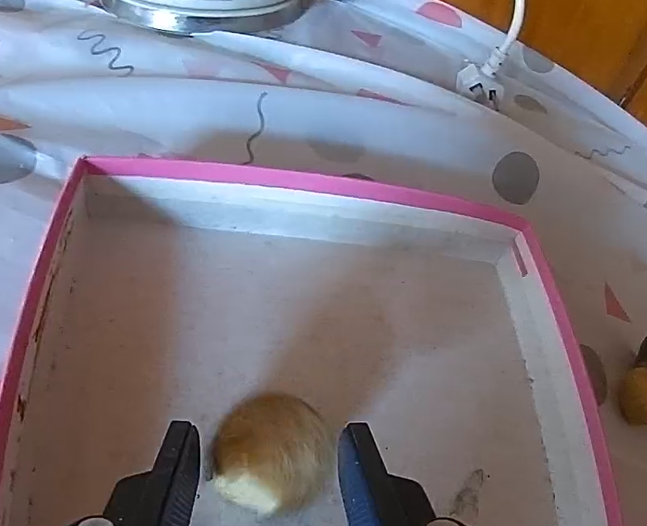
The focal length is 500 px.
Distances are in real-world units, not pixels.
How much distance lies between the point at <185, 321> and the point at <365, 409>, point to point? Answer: Close to 3 in.
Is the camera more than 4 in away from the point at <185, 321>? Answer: yep
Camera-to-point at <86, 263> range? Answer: Roughly 6 in.
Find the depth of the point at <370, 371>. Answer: It's roughly 7 in from the lens.
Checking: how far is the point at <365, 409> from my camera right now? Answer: Somewhere near 6 in.
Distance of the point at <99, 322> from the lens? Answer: About 6 in from the camera.
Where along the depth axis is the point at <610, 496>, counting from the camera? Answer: 5 in.
